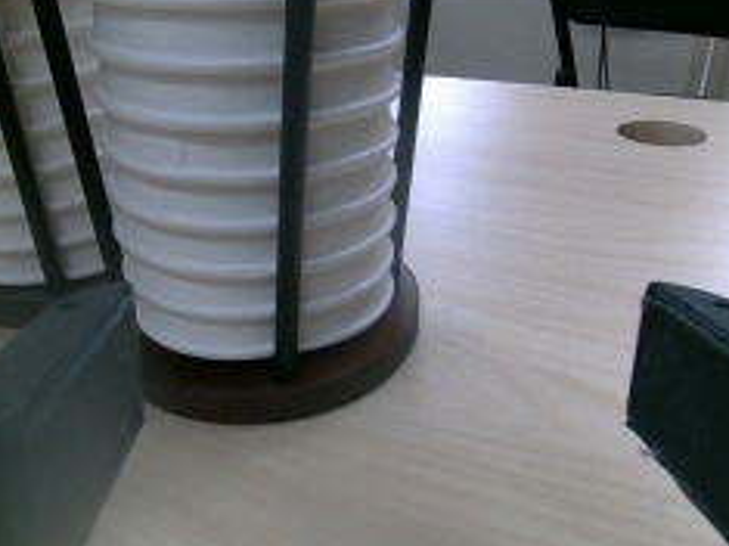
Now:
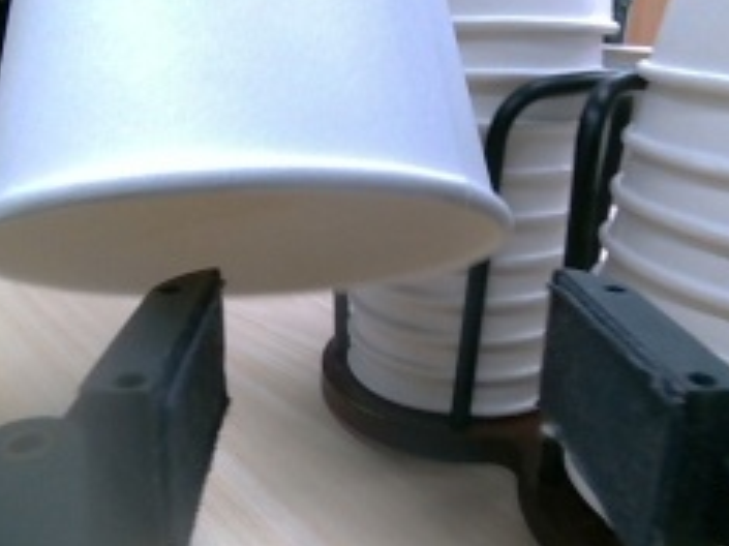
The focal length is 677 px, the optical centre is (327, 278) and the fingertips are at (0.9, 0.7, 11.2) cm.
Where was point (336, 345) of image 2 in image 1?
out of view
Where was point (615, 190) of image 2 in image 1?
[89, 41]
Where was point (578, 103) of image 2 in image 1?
out of view
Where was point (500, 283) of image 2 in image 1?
[41, 150]
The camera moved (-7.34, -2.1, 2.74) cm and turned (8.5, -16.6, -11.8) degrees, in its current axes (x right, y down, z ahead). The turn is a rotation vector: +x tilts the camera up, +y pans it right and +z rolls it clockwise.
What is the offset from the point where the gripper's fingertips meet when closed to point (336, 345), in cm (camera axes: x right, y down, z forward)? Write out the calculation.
Same point in image 1: out of view, so can't triangulate
Depth ≈ 28.5 cm
Right of the camera = (x − centre x) × depth ÷ focal length = (336 − 327) × 28.5 ÷ 677 = 0.4 cm
Down from the camera = (y − centre y) × depth ÷ focal length = (345 − 278) × 28.5 ÷ 677 = 2.8 cm
From the fingertips = (right, down, depth) − fingertips = (0.4, 2.8, 28.5) − (0.9, 0.7, 11.2) = (-0.5, 2.1, 17.3) cm
Is that point where the fingertips would close? no
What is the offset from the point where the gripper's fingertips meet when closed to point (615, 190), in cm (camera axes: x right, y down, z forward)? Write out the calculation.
Same point in image 1: (89, 41)
Lens distortion: small
Corrected for the turn = (89, 41) rotated by (-8.5, 16.6, 11.8) degrees = (337, 137)
Parallax in x = 337 − 615 = -278 px
Pixels from centre = 337 − 327 = 10 px
Depth = (focal length × move right − pixels from centre × move ahead) ÷ parallax = (677 × (-7.34) − 10 × 2.74) ÷ (-278) = (-4969.18 − 27.4) ÷ (-278) = -4996.58 ÷ (-278) = 18.0 cm
Right of the camera = (x − centre x) × depth ÷ focal length = (615 − 327) × 18.0 ÷ 677 = 7.7 cm
Down from the camera = (y − centre y) × depth ÷ focal length = (190 − 278) × 18.0 ÷ 677 = -2.3 cm
From the fingertips = (right, down, depth) − fingertips = (7.7, -2.3, 18.0) − (0.9, 0.7, 11.2) = (6.8, -3.0, 6.8) cm
Is that point where the fingertips would close? no
